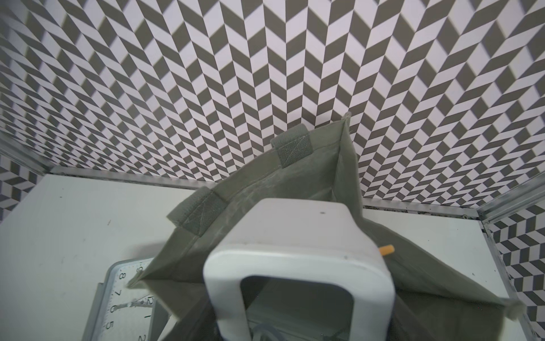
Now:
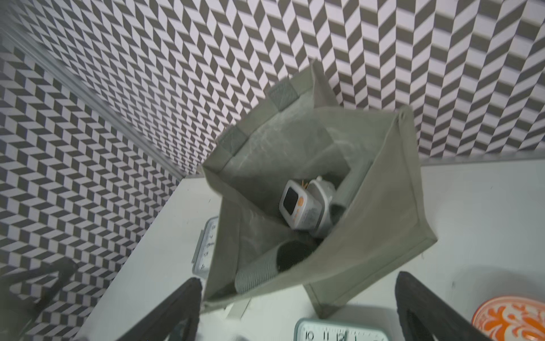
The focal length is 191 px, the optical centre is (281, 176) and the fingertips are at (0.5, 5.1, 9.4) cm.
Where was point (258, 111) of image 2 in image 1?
[253, 166]
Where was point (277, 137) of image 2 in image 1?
[266, 193]
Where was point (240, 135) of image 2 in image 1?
[217, 202]
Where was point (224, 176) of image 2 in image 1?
[180, 273]
